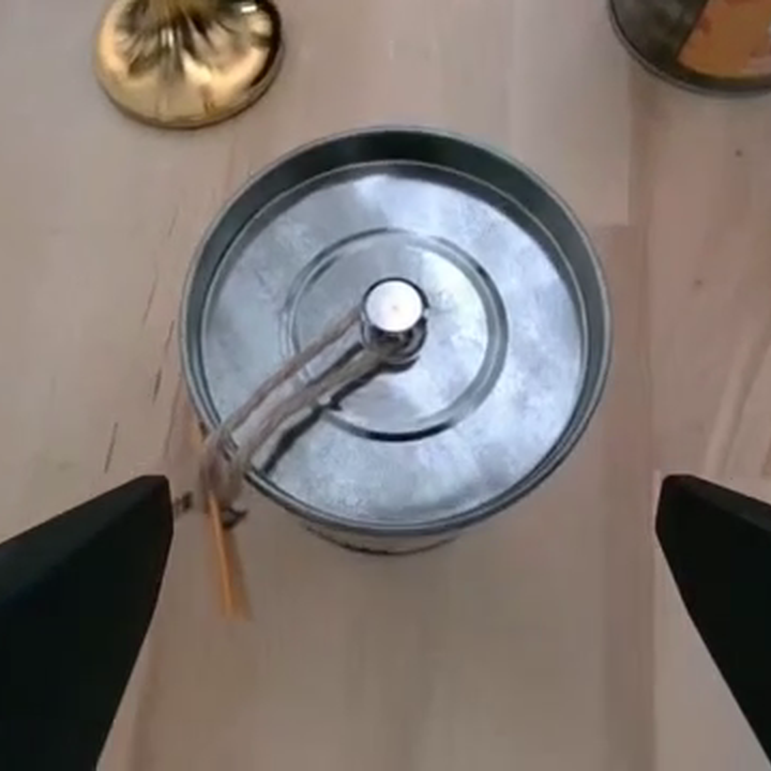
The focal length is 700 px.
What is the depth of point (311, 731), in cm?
18.7
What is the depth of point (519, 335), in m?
0.122
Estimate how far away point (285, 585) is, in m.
0.198
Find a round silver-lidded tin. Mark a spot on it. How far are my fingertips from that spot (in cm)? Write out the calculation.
Where the fingertips would meet: pixel (423, 514), depth ≈ 11.0 cm
Round silver-lidded tin: pixel (392, 221), depth ≈ 13.0 cm
Forward = object depth - fingertip depth = 13.0 - 11.0 = 2.0 cm
Right of the fingertips ≈ -0.4 cm
Down from the fingertips ≈ -5.1 cm
Straight-line distance = √(forward² + right² + down²) = √(2.0² + (-0.4)² + (-5.1)²) = 5.5 cm
